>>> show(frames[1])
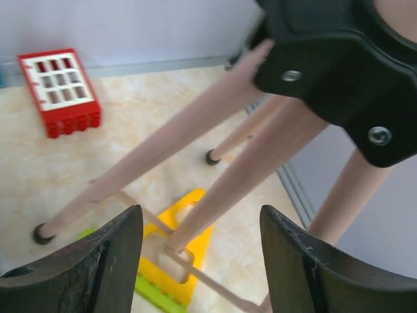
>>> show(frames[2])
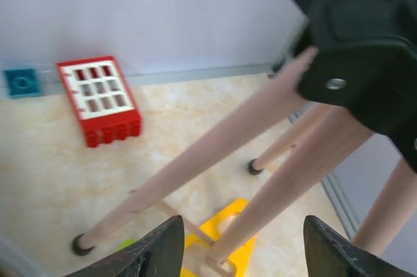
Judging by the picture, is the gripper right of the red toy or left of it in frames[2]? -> right
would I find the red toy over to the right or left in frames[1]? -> left
